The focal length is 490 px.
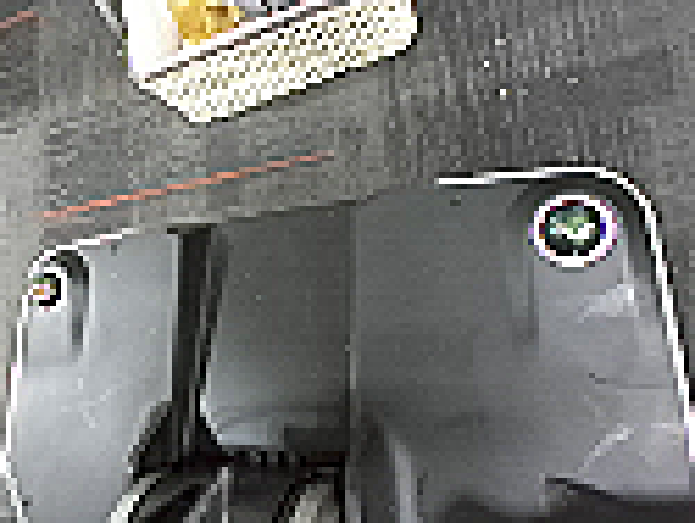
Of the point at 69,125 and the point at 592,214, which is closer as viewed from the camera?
the point at 592,214

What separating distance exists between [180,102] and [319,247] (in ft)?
1.39

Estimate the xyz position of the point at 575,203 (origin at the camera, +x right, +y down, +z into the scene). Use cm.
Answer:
(17.0, -4.4, 37.7)

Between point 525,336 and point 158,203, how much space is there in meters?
0.68

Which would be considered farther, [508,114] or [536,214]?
[508,114]

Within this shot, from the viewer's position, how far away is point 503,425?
371 millimetres

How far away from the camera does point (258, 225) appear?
506 mm

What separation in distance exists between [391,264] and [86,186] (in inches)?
28.62

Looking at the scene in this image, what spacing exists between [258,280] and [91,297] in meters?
0.19

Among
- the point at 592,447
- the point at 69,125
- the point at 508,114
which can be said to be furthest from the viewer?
the point at 69,125

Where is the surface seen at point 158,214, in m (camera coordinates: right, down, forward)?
(-0.335, -0.084, 0.836)

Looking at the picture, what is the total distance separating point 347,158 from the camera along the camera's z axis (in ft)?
2.43

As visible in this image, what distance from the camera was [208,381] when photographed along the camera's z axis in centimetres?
49.2

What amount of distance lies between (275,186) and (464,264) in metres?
0.44

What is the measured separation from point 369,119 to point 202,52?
25.5 centimetres

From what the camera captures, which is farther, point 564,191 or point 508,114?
point 508,114

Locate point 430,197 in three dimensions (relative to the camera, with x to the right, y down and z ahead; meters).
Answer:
(0.071, -0.055, 0.426)

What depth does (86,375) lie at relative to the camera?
49.1 cm

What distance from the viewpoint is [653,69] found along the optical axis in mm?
629

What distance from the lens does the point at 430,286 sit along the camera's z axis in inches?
16.17

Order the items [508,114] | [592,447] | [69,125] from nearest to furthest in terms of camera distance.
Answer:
[592,447], [508,114], [69,125]

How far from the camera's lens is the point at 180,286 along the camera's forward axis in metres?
0.49

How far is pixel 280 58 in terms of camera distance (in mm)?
680
